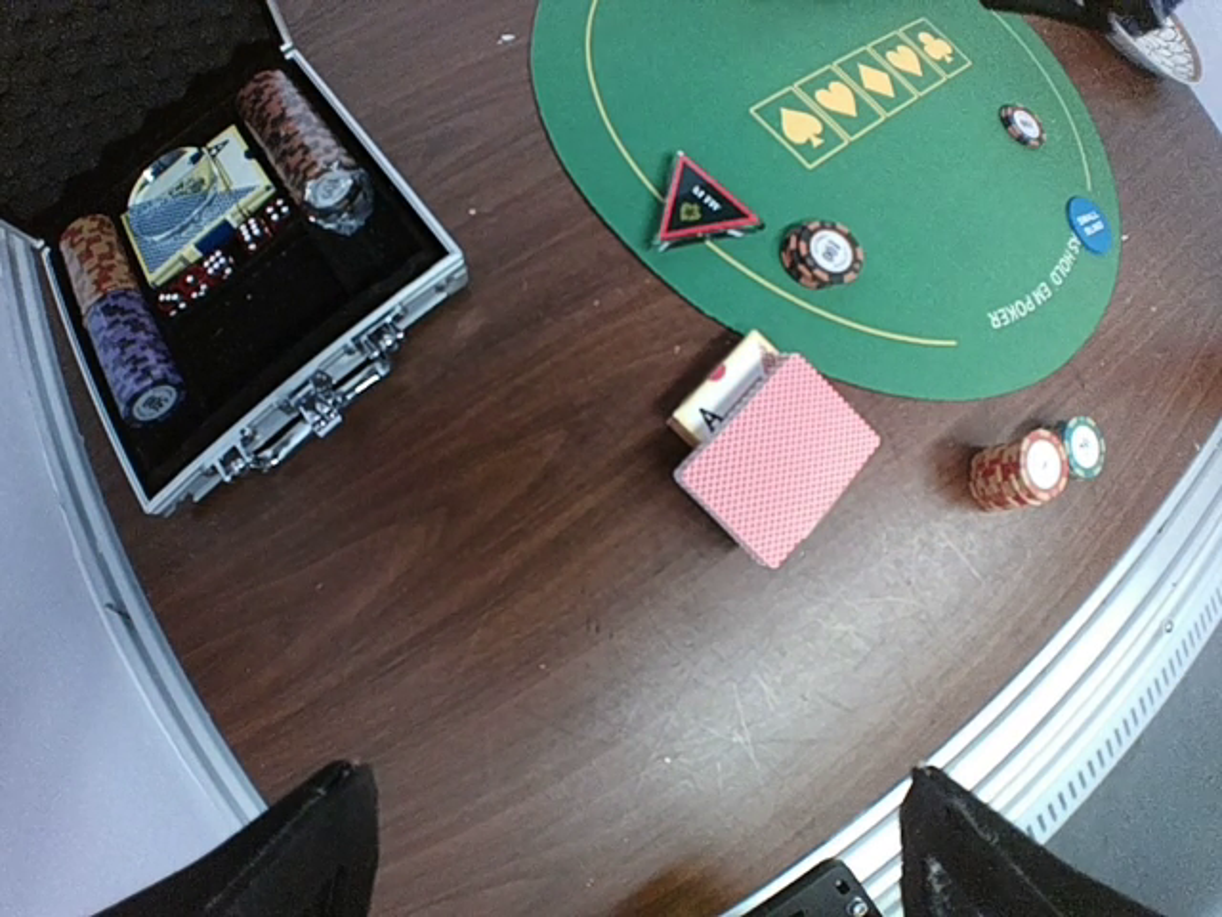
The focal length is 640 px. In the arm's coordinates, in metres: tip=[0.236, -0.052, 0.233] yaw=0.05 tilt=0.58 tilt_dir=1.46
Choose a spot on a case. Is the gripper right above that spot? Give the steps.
Case: at (146, 81)
Going straight down, the gripper lands at: (588, 648)
Gap right in the image ~ -0.264 m
Gap up in the image ~ 0.297 m
Image right, in the arm's axes = (cos(yaw), sin(yaw)) = (cos(0.05), sin(0.05)) = (0.999, 0.050)
Image up, in the arm's axes = (-sin(yaw), cos(yaw)) = (-0.050, 0.999)
Move = gap right * image right + gap up * image up = -0.264 * (0.999, 0.050) + 0.297 * (-0.050, 0.999) = (-0.279, 0.284) m
Target = tip + move = (0.236, -0.052) + (-0.279, 0.284) = (-0.043, 0.232) m
Length of the move = sqrt((-0.279)**2 + 0.284**2) = 0.398 m
Lined up (within 0.02 m)? 0.398 >= 0.02, so no
